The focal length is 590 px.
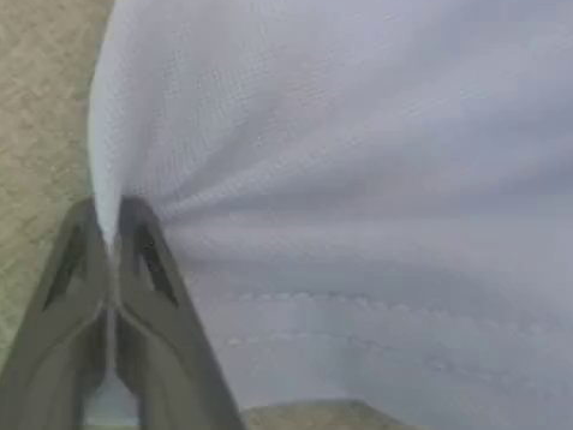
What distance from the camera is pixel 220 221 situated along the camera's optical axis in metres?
0.100

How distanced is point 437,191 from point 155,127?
0.049 meters

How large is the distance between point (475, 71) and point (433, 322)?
4.3cm

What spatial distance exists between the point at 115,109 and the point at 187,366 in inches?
1.78

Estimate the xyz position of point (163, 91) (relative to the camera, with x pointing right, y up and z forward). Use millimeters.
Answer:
(-20, 20, 97)

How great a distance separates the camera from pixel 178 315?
7.5 centimetres

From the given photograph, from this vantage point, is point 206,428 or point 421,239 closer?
point 206,428

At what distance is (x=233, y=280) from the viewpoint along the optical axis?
0.101 meters

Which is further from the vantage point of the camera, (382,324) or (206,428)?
(382,324)

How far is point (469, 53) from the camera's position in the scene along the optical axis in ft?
0.369

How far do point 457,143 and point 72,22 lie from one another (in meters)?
0.069

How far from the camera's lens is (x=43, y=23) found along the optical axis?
0.093 metres

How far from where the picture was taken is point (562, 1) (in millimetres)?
118

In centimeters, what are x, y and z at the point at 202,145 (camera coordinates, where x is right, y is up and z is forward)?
(-1.4, 1.1, 9.9)

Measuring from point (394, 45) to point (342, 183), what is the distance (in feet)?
0.092

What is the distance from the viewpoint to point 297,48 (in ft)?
0.346

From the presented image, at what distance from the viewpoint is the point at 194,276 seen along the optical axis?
0.326 ft

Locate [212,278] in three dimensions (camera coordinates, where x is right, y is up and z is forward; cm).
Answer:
(-1.3, -1.1, 10.0)

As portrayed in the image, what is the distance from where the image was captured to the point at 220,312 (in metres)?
0.101

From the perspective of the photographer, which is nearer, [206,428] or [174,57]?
[206,428]
